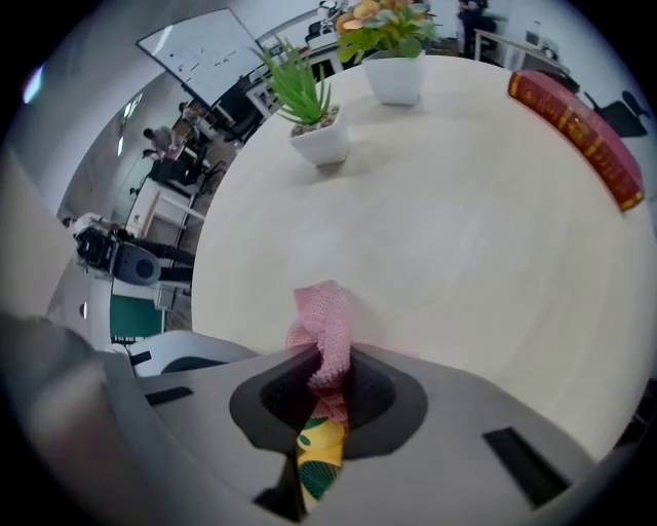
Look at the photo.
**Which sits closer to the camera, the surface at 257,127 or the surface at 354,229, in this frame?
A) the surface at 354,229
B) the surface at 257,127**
A)

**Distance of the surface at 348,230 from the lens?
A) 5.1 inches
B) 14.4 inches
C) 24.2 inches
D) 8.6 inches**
A)

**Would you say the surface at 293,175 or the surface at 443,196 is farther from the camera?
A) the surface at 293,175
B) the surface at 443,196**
A)

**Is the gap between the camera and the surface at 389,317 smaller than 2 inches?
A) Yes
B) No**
B)

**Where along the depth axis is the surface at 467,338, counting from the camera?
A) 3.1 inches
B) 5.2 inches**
A)

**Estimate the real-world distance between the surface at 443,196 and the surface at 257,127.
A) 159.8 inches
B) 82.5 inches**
B)

